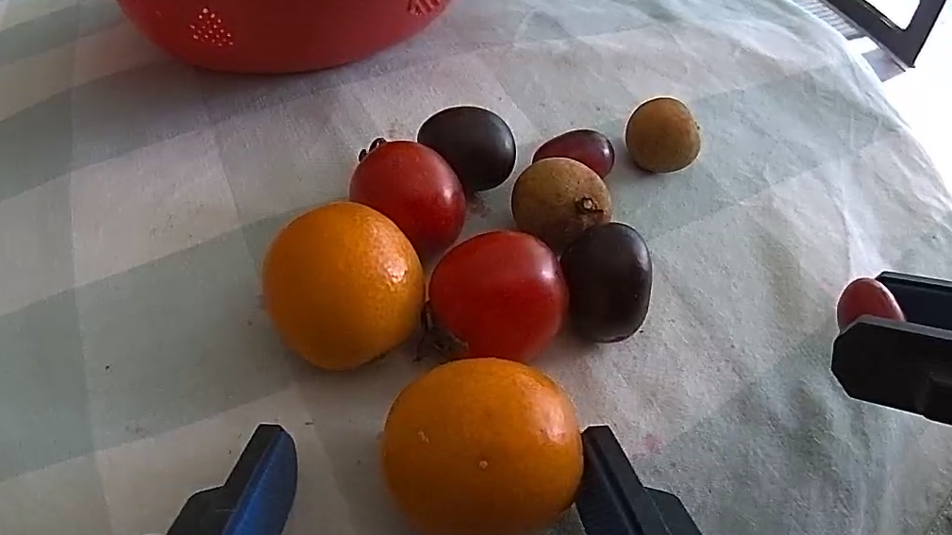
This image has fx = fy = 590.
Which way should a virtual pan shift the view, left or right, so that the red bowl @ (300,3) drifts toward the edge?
Right.
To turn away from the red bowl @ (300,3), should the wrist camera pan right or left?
Right.
